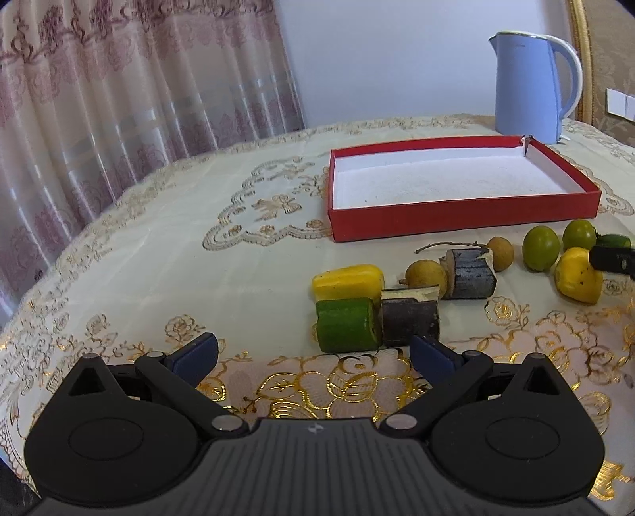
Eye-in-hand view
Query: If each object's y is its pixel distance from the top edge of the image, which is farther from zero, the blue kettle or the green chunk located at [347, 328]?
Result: The green chunk.
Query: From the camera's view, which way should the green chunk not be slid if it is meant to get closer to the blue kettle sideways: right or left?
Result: Left.
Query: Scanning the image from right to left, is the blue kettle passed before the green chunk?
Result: Yes.
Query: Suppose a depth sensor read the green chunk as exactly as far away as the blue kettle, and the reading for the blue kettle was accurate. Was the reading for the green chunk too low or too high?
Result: Too high.
